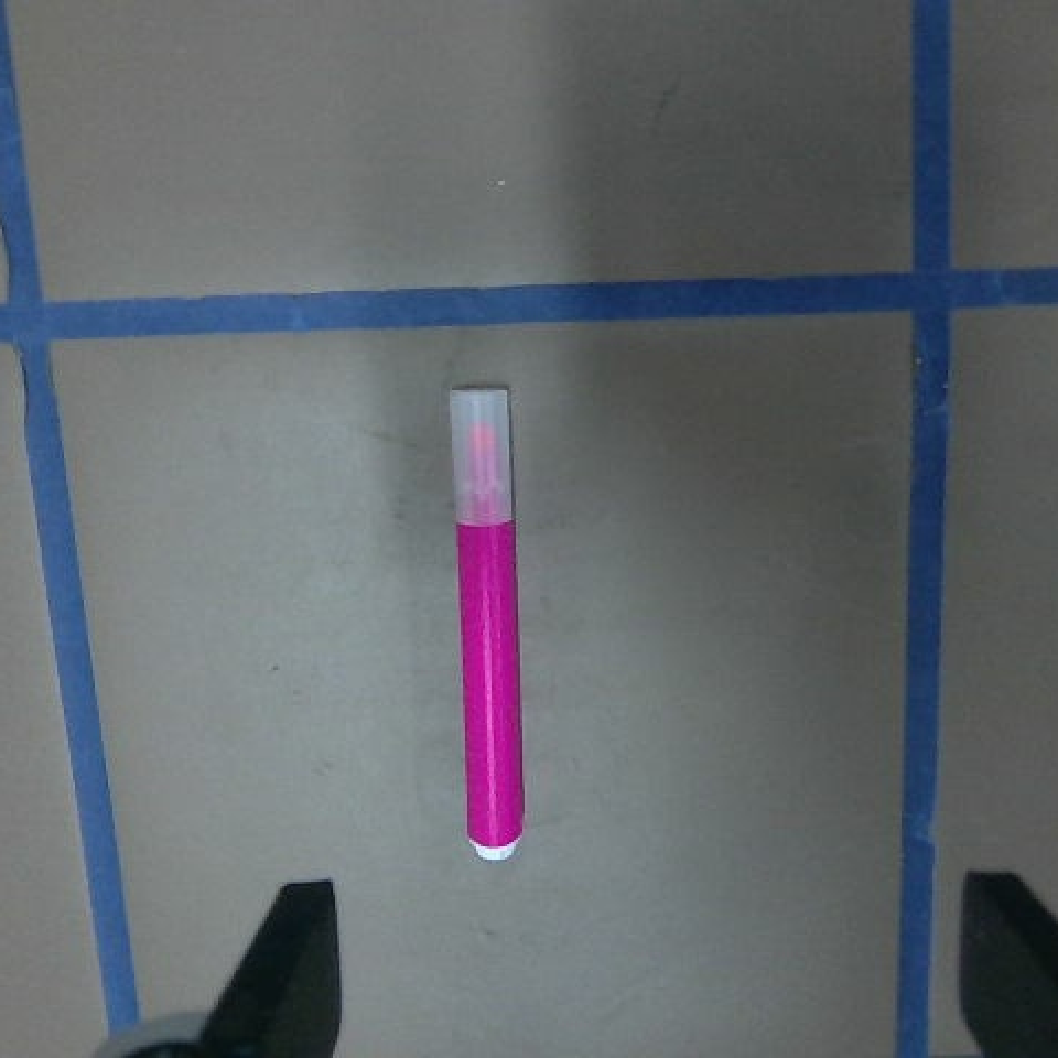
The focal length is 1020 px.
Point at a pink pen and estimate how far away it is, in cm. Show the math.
Position in the image: (477, 408)
Edges: (479, 388), (499, 859)
Apparent span = √((499 − 479)² + (859 − 388)²) = 471 px
Actual span ≈ 13.3 cm
Distance from the camera = focal length × actual span / apparent span = 1020 × 13.3 / 471 = 28.8 cm
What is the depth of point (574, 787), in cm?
30.2
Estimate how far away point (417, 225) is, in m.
0.269
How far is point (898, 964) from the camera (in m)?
0.314
